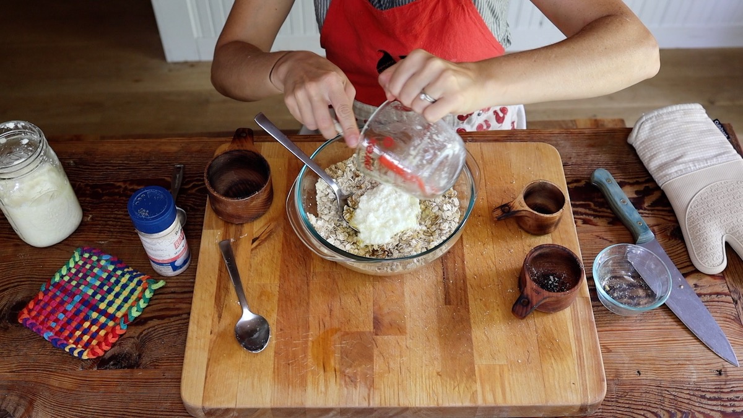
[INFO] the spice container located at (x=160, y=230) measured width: 5.3 centimetres
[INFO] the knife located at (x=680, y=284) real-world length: 30.8 centimetres
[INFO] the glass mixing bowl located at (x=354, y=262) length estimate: 23.1 centimetres
